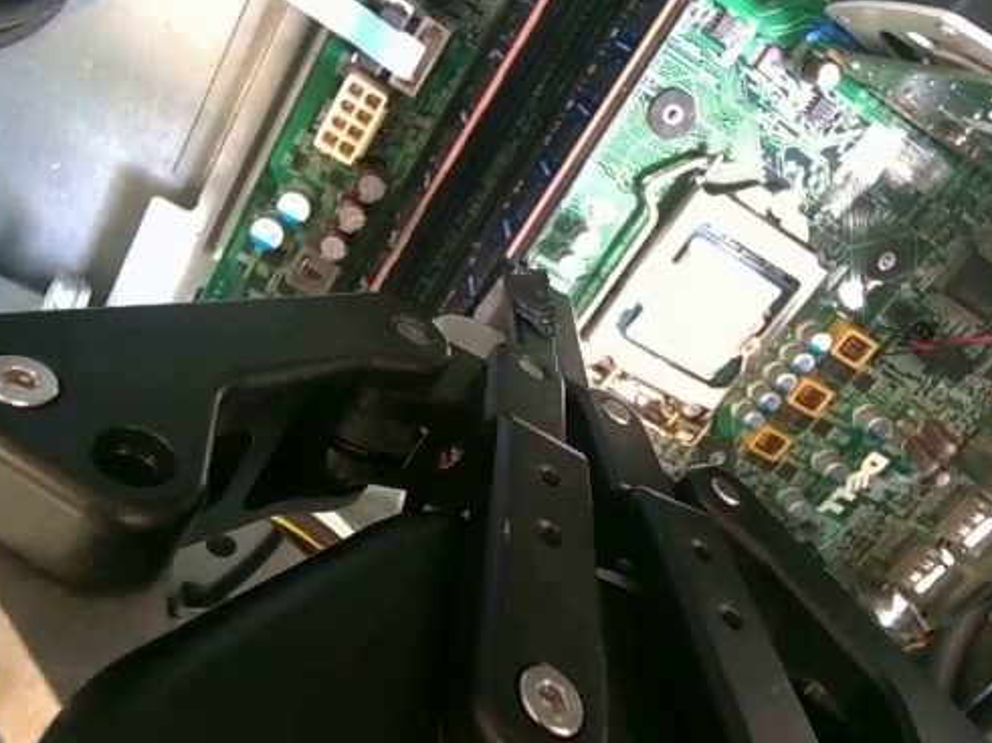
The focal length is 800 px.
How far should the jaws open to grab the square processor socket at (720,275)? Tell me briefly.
Maybe 5.4 centimetres.
